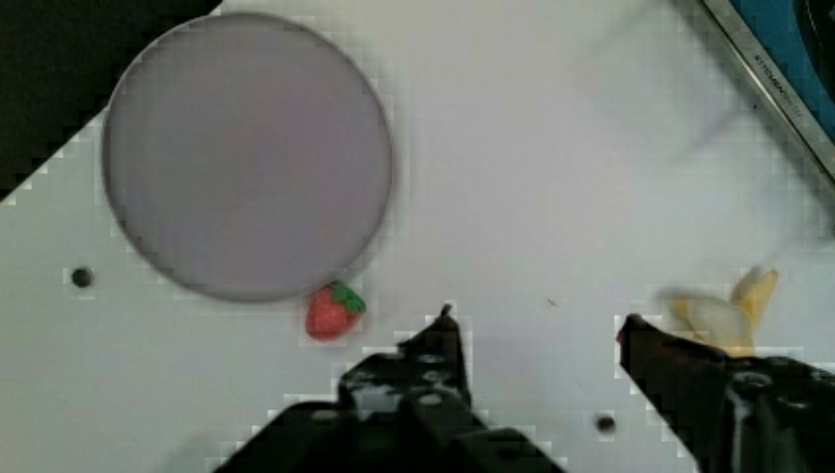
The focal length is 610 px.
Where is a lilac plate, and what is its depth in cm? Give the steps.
Pixel: (247, 152)
Opposite edges: (103, 156), (390, 156)
Size in pixels = 390 - 103 = 287 px
True size: about 23.5 cm
Distance = focal length * true size / size in pixels = 610 * 23.5 / 287 = 49.9 cm
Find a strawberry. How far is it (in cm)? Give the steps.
Pixel: (333, 312)
Opposite edges: (308, 334), (353, 289)
Size in pixels = sqrt((353 - 308)^2 + (334 - 289)^2) = 64 px
True size: about 5.3 cm
Distance = focal length * true size / size in pixels = 610 * 5.3 / 64 = 50.5 cm
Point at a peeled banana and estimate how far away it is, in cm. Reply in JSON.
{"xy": [729, 314], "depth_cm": 52.2}
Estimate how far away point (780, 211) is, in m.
0.529
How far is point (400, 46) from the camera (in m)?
0.537
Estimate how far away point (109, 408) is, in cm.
53.0
